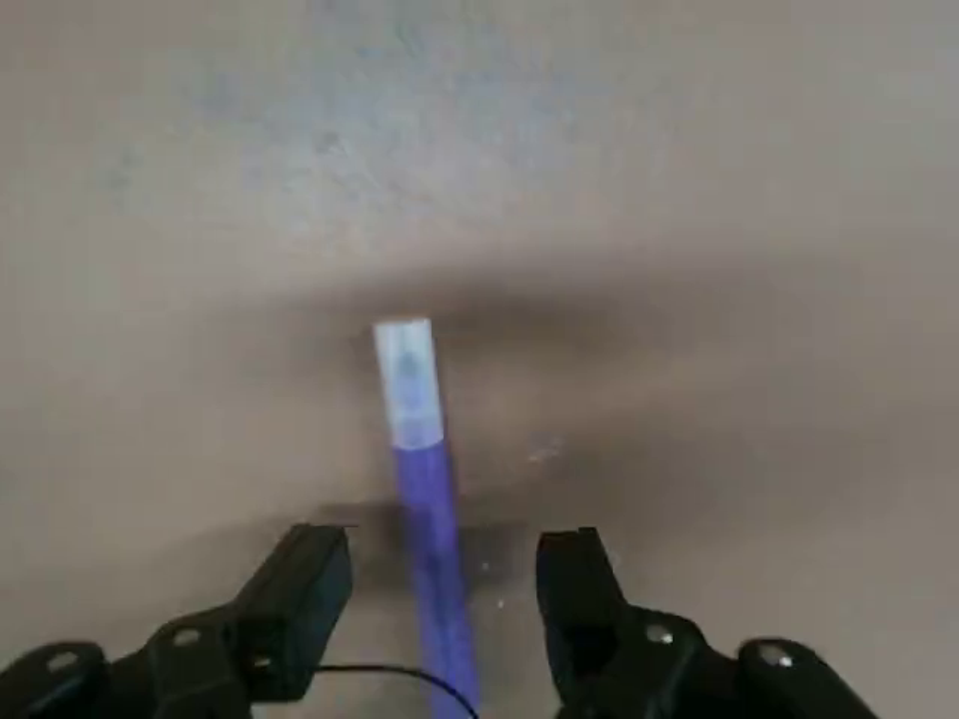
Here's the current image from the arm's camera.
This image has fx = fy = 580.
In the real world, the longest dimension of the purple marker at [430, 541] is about 4.6 inches.
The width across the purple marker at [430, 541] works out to 0.6 inches.
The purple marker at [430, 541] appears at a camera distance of 6.8 inches.
